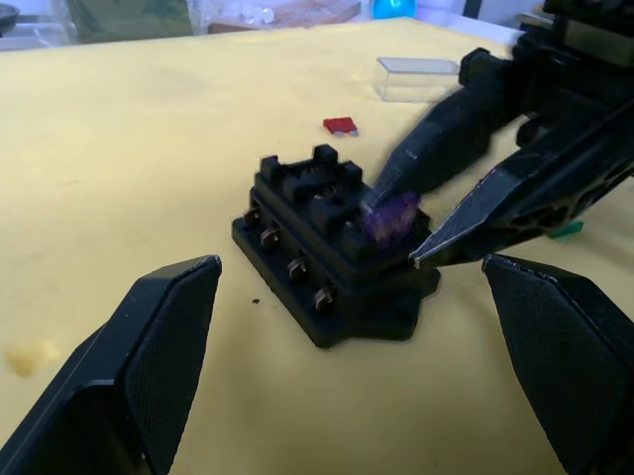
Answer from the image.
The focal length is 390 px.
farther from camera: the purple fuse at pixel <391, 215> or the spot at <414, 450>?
The purple fuse at pixel <391, 215>, by depth.
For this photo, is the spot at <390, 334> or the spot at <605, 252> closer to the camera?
It's the spot at <390, 334>.
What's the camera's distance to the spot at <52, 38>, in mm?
The spot at <52, 38> sits about 487 millimeters away.
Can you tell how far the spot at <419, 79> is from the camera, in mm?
Estimated at 310 millimeters.
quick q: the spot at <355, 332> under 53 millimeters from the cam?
No.
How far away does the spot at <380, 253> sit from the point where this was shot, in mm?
Somewhere near 117 millimeters.
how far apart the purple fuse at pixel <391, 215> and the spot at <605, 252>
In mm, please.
Estimated: 113 millimeters.
